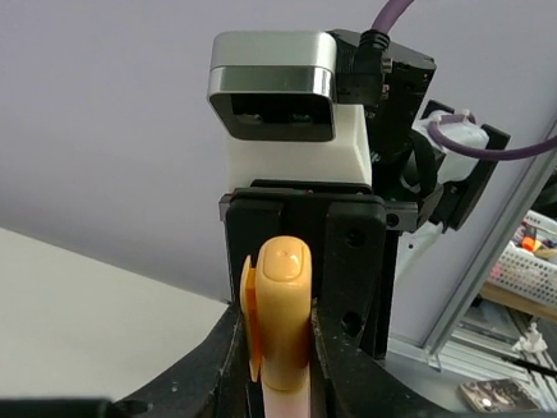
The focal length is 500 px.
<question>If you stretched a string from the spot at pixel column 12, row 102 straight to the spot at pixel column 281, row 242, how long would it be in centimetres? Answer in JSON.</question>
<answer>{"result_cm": 80.3}</answer>
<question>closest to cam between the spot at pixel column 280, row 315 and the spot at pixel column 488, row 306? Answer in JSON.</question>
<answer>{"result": "spot at pixel column 280, row 315"}</answer>
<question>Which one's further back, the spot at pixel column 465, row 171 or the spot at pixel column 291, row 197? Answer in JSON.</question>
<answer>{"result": "spot at pixel column 465, row 171"}</answer>
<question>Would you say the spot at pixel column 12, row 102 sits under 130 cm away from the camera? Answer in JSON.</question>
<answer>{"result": true}</answer>
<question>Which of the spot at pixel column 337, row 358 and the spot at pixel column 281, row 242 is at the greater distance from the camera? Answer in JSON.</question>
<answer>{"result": "spot at pixel column 281, row 242"}</answer>
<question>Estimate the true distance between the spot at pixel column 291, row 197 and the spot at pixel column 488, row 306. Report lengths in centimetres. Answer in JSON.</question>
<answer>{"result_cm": 105.9}</answer>
